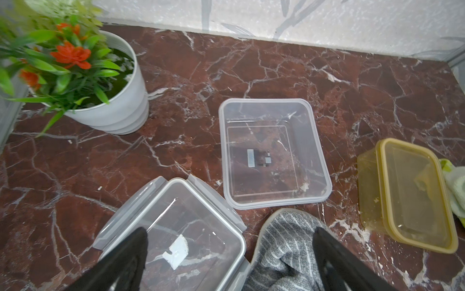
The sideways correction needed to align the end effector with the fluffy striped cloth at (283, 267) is 8 cm right.
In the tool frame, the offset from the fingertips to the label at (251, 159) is 4 cm right, 9 cm down and 22 cm forward.
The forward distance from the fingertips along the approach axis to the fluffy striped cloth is 8 cm.
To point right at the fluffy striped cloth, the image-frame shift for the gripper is down.
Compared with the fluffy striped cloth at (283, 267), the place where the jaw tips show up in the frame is higher.
